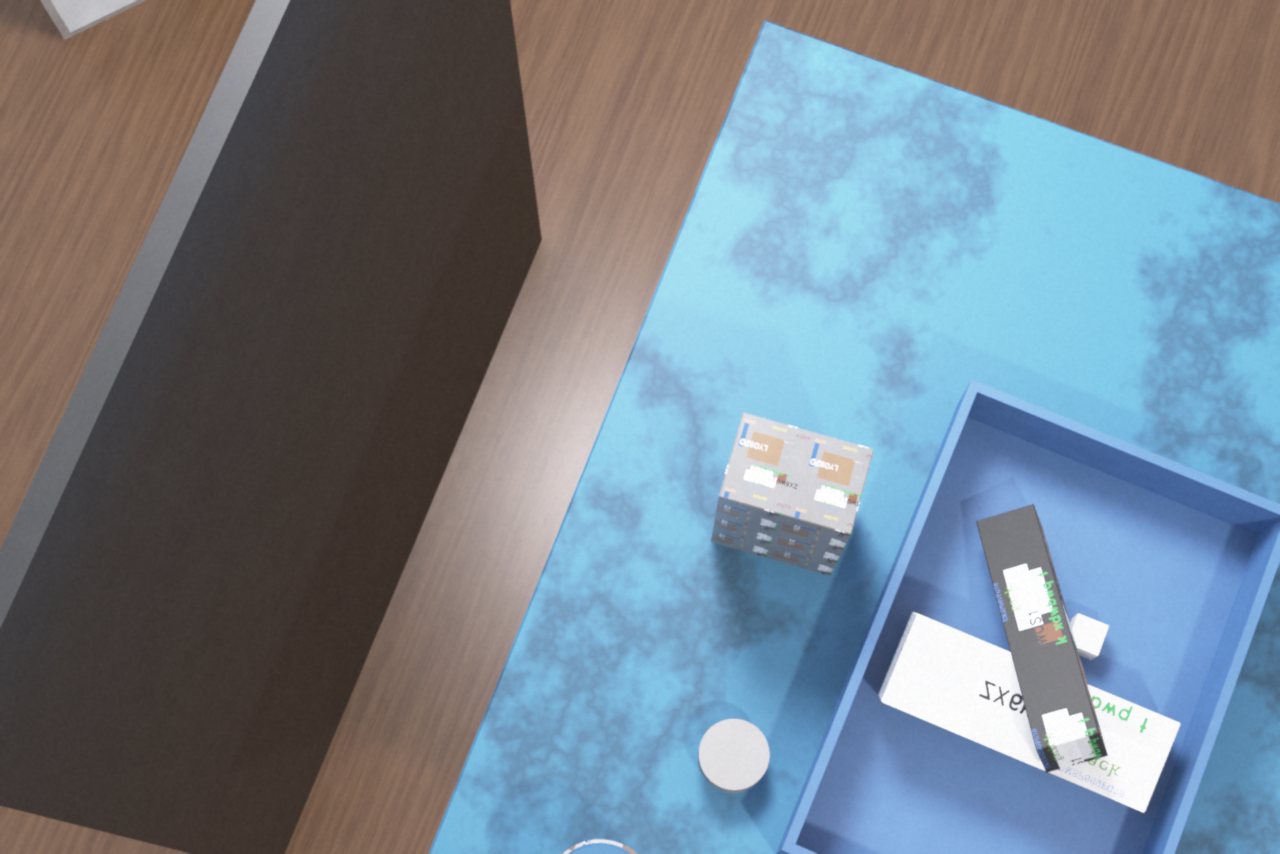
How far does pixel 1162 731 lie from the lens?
1.569 m

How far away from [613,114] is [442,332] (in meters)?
0.547

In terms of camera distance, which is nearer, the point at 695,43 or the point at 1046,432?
the point at 1046,432

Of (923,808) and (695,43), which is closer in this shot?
(923,808)

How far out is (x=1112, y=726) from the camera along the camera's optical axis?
5.156 feet

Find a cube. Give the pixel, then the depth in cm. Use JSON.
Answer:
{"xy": [1088, 635], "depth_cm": 164.1}

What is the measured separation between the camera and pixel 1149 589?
5.494 feet

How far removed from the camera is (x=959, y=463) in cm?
169.9

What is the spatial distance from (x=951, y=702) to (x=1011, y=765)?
0.098m

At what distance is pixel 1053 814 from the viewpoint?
64.30 inches

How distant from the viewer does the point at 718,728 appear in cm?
162.1

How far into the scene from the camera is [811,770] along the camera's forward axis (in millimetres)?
1607

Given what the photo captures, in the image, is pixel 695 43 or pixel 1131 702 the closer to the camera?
pixel 1131 702

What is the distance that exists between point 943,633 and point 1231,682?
0.700 ft

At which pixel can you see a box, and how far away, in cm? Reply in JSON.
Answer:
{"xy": [790, 494], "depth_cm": 152.4}

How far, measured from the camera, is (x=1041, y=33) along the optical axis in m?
2.700

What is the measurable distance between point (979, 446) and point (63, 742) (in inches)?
28.51

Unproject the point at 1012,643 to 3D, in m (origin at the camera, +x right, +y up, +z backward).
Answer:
(0.272, -0.158, -1.583)

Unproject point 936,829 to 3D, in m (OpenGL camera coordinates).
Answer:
(0.223, -0.302, -1.630)
